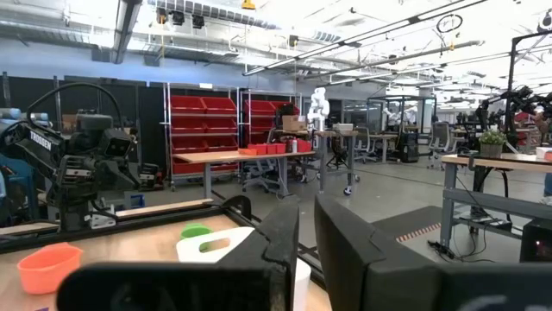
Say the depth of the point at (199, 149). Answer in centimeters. 417.3 cm
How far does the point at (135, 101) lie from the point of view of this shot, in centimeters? 393.0 cm
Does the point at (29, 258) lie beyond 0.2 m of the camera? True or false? True
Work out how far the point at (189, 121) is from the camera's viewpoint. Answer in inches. 161.2 in
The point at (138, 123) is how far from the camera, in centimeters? 394.2 cm
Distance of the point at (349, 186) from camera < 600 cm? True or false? True
